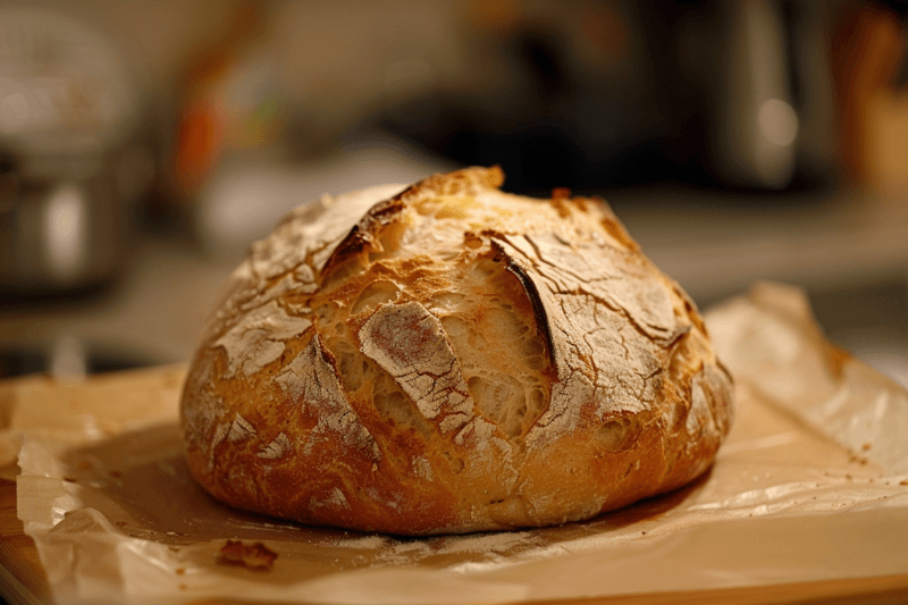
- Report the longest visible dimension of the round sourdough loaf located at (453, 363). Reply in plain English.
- I'd guess 20.6 cm.
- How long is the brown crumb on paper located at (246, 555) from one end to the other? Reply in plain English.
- Looks like 2.1 cm.
